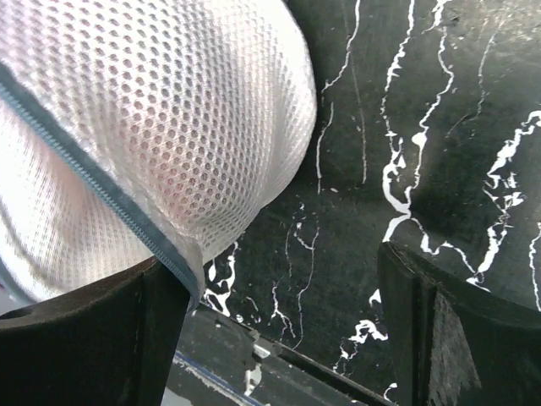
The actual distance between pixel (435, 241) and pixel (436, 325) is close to 11.9 cm.
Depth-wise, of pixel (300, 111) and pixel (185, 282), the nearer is pixel (185, 282).
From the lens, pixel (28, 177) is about 19.1 cm away.
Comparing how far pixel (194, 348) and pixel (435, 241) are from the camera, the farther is pixel (194, 348).
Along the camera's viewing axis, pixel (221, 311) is 30.5 cm out.
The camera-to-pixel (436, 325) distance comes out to 8.3 cm.
